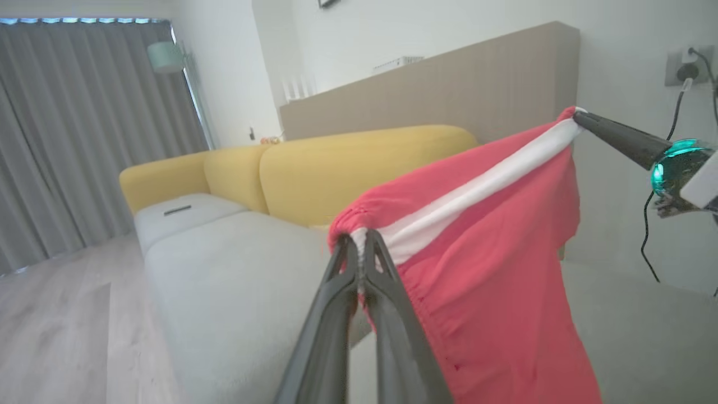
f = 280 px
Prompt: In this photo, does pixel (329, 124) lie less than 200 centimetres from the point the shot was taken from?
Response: yep

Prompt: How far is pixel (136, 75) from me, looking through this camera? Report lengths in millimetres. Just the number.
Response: 2814

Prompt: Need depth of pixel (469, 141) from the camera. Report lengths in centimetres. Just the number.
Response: 78.0

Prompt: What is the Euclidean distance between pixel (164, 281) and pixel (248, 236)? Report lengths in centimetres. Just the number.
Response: 31.2

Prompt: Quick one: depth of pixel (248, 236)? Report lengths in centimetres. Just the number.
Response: 107.5

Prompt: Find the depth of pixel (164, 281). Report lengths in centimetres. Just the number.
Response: 88.9

